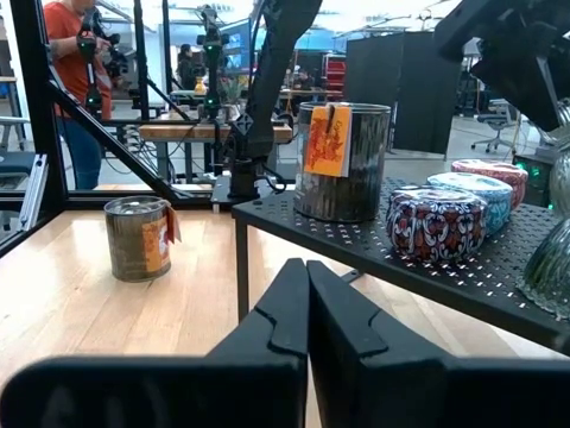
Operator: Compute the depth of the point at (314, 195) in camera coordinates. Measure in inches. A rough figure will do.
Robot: 13 inches.
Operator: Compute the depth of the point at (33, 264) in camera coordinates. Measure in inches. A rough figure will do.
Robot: 20 inches.
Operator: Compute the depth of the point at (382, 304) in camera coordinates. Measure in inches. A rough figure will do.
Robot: 18 inches.
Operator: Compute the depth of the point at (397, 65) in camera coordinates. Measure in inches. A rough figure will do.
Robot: 131 inches.
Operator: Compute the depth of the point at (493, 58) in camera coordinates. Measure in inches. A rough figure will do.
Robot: 13 inches.
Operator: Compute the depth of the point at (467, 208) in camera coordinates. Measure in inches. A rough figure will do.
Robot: 10 inches.
